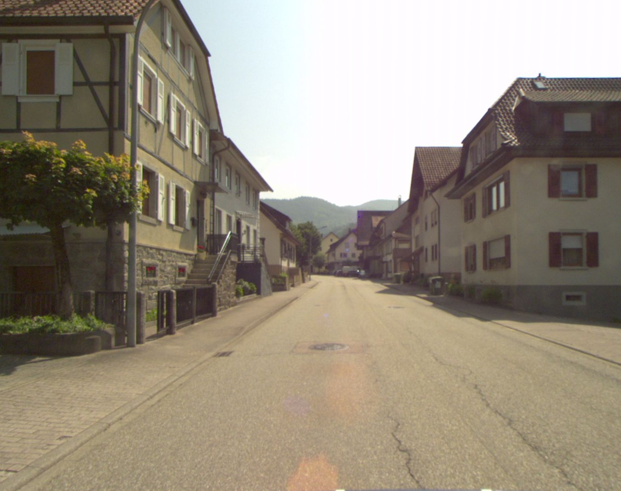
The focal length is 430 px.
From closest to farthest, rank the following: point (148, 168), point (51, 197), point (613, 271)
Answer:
point (51, 197) < point (148, 168) < point (613, 271)

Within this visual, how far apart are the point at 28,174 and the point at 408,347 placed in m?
7.39

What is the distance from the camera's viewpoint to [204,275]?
15.7 meters

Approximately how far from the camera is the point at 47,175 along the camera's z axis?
7.02 metres

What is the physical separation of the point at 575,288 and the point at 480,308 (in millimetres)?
4370

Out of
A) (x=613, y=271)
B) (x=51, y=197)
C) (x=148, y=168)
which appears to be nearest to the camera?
(x=51, y=197)

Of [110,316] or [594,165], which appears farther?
[594,165]

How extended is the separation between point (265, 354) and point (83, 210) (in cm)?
416

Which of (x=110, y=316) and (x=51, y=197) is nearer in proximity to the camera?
(x=51, y=197)

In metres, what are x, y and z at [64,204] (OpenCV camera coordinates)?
(-3.72, -0.59, 6.96)

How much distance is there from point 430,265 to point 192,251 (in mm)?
25613

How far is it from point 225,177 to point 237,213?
2.50m

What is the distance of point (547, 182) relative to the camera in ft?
59.9

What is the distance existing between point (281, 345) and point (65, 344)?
13.6 ft

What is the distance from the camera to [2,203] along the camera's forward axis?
22.4 feet

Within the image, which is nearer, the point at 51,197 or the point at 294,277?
the point at 51,197

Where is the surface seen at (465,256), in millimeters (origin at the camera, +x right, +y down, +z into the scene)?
(9735, 738, 26427)

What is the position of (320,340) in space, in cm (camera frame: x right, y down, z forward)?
(28, 228, 1020)

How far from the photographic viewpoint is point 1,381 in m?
6.35

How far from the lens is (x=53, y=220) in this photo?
6.97 metres

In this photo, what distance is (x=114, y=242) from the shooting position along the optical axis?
1113 cm

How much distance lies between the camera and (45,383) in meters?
6.31

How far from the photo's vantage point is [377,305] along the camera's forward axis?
18897mm
